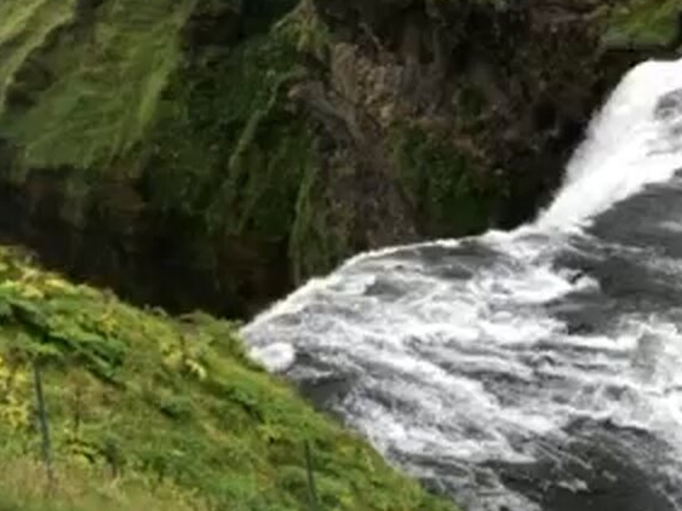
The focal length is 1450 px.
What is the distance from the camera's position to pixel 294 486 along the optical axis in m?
22.3

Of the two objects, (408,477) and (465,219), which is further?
(465,219)

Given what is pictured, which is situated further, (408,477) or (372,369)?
(372,369)

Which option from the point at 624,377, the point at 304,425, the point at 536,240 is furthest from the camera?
the point at 536,240

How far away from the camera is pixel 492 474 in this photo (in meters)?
27.0

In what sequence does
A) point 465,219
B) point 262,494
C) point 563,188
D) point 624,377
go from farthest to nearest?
point 465,219, point 563,188, point 624,377, point 262,494

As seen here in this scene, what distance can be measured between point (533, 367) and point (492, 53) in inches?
1104

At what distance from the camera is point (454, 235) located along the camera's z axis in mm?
59190

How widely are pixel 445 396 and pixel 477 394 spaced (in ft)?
2.22

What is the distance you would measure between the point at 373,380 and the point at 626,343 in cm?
580

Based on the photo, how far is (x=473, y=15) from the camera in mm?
56744

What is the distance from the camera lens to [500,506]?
26039 millimetres

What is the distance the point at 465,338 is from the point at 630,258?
239 inches

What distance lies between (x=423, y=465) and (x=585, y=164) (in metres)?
24.0

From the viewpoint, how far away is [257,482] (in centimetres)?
2184

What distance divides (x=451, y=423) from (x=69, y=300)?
26.3ft

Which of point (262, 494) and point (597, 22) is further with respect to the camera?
point (597, 22)

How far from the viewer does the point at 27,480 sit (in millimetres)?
15768

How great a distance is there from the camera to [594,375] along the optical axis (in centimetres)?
3045

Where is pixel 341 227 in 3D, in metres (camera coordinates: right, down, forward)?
(0.01, -1.36, 69.08)

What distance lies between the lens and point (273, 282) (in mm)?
80192

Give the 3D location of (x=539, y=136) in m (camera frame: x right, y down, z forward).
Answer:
(7.57, -4.54, 54.79)

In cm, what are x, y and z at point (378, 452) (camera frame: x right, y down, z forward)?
(69, 359, 2659)
